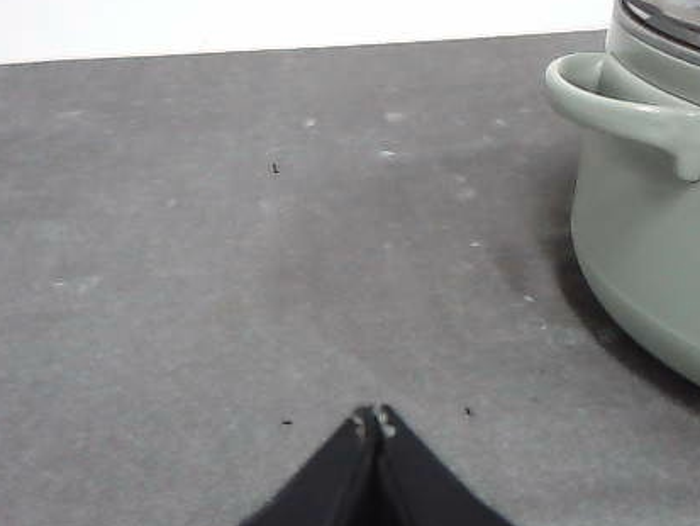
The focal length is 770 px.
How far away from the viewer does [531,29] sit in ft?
2.616

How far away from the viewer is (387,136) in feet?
1.842

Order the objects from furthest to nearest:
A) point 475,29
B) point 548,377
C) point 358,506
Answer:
1. point 475,29
2. point 548,377
3. point 358,506

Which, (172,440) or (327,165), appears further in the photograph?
(327,165)

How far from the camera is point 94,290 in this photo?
39.8 cm

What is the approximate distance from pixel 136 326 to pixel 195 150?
0.212 meters

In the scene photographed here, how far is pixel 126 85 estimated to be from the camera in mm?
683

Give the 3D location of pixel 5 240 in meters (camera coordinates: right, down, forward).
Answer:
(-0.196, -0.013, 0.447)

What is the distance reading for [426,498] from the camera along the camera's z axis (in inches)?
3.76

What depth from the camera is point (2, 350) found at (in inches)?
14.06

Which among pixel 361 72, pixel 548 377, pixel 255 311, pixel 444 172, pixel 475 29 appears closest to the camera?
pixel 548 377

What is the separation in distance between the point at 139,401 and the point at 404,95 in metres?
0.392

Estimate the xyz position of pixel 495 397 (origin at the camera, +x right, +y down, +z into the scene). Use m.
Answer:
(0.061, 0.056, 0.317)

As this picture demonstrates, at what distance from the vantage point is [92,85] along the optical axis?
27.01 inches

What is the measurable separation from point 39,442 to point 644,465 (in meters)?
0.232

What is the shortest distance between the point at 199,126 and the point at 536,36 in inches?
14.86

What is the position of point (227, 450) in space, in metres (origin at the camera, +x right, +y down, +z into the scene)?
(-0.047, 0.072, 0.298)

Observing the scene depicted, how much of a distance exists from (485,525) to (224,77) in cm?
64.7

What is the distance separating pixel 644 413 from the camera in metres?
0.304

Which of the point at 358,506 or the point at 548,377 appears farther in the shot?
the point at 548,377

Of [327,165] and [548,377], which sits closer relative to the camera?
[548,377]

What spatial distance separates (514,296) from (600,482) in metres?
0.122

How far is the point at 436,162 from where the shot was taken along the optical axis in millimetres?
520
